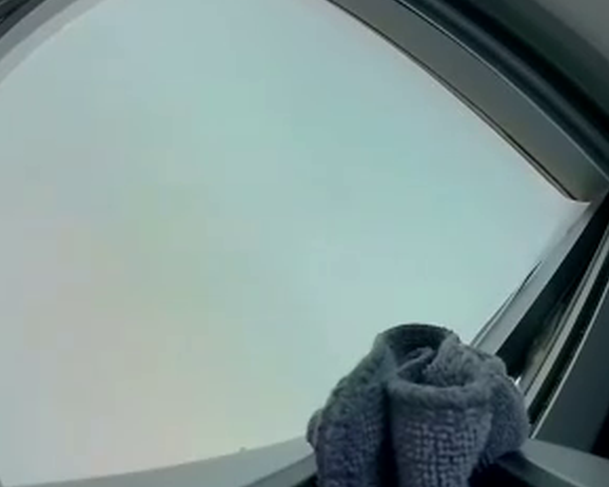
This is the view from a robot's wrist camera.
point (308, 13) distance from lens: 14.8 in.
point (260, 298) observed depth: 10.5 in.
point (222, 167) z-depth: 12.2 in.
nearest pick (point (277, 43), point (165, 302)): Point (165, 302).
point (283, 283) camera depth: 10.5 in.
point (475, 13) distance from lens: 8.6 in.
